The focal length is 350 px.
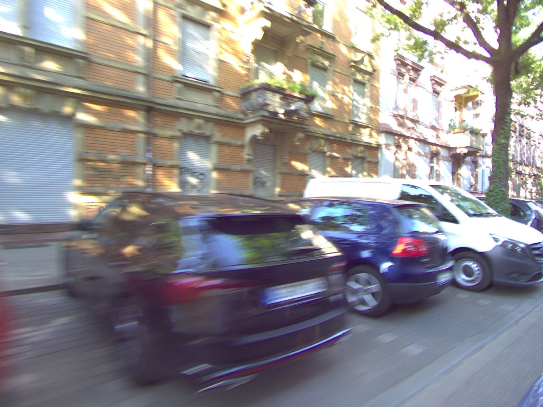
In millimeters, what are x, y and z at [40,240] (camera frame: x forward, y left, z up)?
(8318, 5485, -859)

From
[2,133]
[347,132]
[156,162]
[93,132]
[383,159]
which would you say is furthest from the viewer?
[383,159]

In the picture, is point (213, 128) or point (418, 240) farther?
point (213, 128)

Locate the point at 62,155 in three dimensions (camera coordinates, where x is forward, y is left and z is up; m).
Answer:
(8.61, 5.16, 1.14)

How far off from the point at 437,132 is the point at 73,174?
65.5 feet

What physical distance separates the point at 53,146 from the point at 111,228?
640cm

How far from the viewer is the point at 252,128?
1169 centimetres

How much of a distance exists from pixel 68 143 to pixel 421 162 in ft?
57.9

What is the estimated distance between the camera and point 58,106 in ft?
27.3

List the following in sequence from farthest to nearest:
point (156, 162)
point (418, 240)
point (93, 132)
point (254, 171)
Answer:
point (254, 171) → point (156, 162) → point (93, 132) → point (418, 240)

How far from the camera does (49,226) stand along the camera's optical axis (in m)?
8.52

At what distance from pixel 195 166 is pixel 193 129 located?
1146 millimetres

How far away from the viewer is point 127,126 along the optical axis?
30.5ft

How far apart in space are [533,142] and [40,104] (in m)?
42.4

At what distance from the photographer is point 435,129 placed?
21.1 m

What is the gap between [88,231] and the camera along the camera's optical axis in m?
4.06

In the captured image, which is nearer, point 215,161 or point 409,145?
point 215,161

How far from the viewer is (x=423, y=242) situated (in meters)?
4.25

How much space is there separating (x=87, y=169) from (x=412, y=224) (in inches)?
311

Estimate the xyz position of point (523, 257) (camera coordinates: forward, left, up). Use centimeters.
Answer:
(542, -396, -82)

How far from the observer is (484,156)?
26.6 m

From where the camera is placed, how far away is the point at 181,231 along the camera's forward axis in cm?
253

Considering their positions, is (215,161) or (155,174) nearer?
(155,174)
